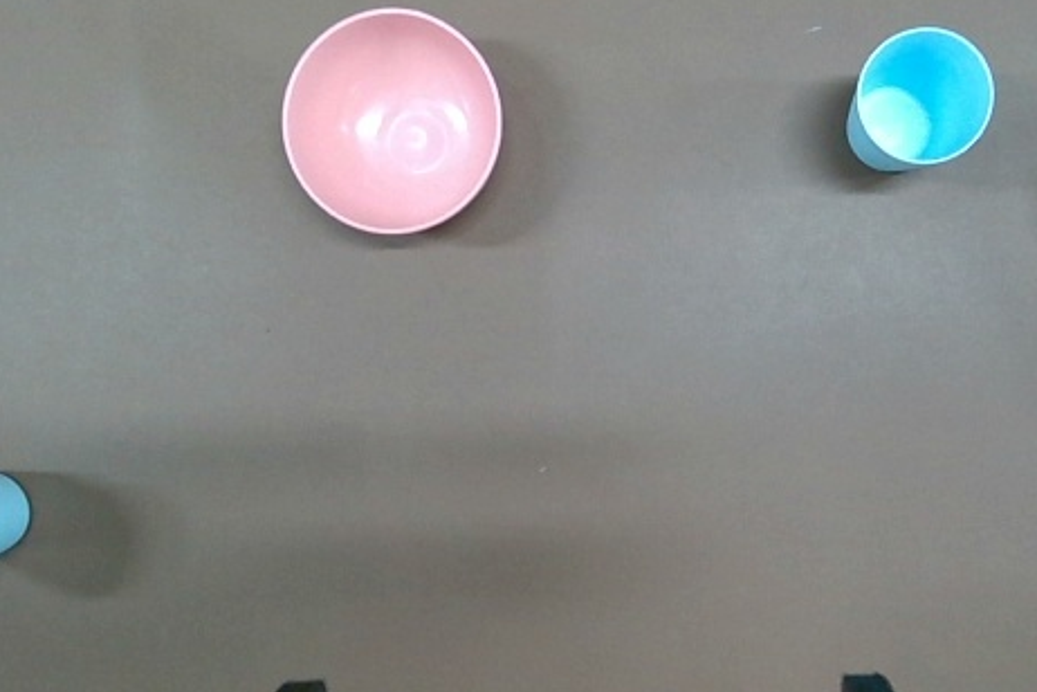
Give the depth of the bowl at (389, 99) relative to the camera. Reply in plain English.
55.9 cm from the camera.
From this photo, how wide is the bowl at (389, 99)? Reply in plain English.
Just about 13.3 cm.
